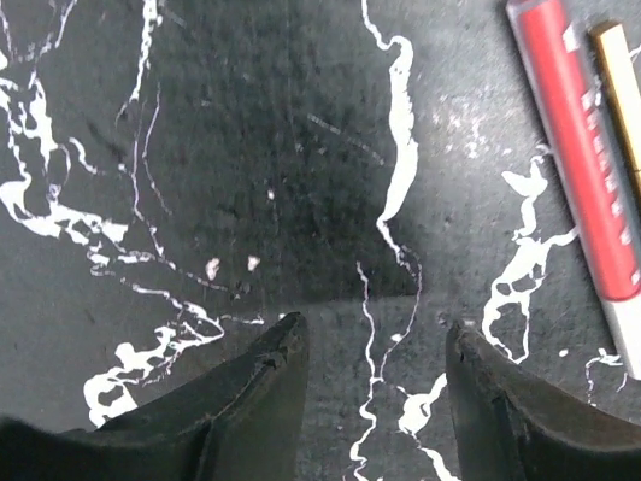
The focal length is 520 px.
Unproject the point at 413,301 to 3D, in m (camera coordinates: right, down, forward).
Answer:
(0.030, 0.020, 0.163)

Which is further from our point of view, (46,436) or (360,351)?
(360,351)

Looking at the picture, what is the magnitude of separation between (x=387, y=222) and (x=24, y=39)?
0.097 meters

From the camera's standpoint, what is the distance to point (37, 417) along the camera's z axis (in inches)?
7.30

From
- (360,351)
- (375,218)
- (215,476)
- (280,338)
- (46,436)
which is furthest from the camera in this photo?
(360,351)

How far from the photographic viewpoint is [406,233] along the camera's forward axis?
151mm

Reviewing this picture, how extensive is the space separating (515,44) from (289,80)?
5.6 cm

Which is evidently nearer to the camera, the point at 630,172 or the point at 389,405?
the point at 630,172

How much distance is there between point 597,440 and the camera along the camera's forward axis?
0.195 feet

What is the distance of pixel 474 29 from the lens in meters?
0.124

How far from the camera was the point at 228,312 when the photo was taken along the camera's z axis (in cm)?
16.4

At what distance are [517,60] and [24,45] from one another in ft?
0.379

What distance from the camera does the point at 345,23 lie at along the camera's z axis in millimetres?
124

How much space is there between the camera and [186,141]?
0.138 meters

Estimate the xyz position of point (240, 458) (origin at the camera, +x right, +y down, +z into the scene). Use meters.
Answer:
(-0.012, 0.034, 0.081)

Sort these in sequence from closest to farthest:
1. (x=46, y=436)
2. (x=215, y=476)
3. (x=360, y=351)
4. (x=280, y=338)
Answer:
(x=46, y=436) → (x=215, y=476) → (x=280, y=338) → (x=360, y=351)

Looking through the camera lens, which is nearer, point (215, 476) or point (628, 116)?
point (215, 476)

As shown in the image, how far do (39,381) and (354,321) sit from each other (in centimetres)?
10.4

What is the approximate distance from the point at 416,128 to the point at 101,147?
3.15 inches

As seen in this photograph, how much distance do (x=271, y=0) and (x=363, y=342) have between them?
0.104 m

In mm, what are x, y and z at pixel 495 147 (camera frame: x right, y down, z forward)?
(48, -25, 138)

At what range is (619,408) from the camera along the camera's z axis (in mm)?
190

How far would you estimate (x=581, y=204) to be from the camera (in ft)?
0.441
